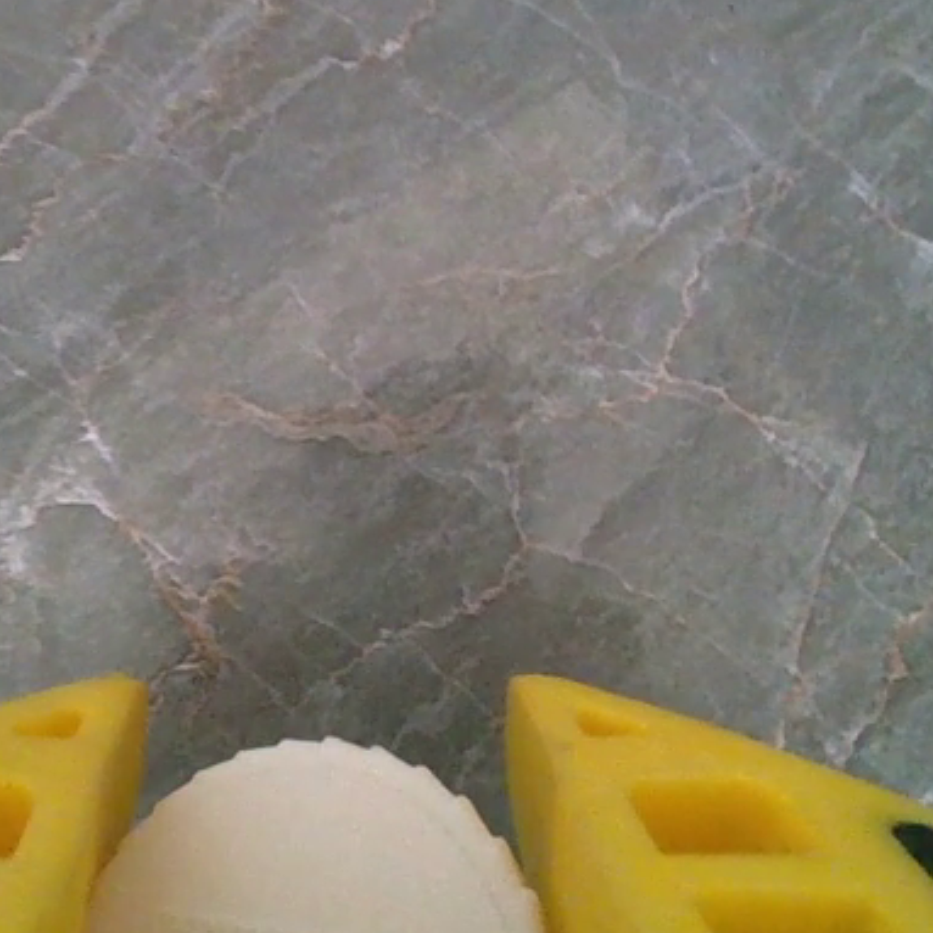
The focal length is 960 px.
the ribbed cap camera depth = 7.8 centimeters
the ribbed cap L-R distance from jaws = 0.2 centimeters to the left
